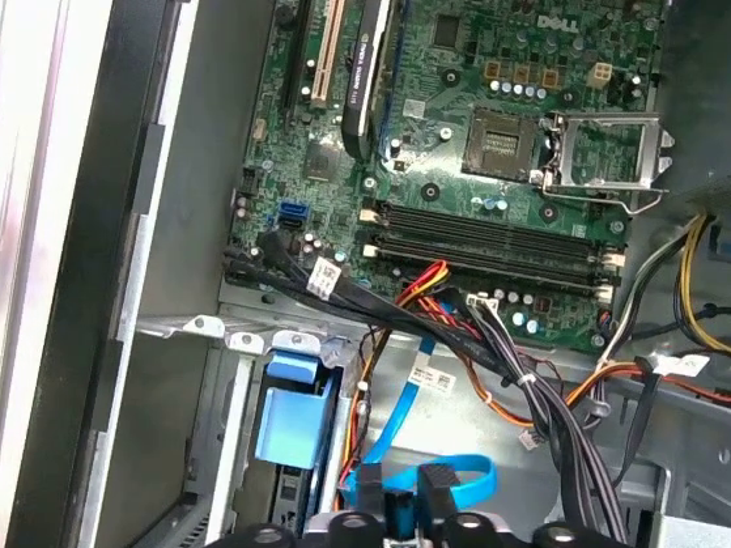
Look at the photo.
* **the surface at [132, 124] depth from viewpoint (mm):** 176
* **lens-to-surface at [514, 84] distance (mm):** 330
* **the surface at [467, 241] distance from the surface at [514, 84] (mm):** 105
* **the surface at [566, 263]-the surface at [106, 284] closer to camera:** surface at [106, 284]
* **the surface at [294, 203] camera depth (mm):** 324
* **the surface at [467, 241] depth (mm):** 319
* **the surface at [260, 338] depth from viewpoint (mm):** 185
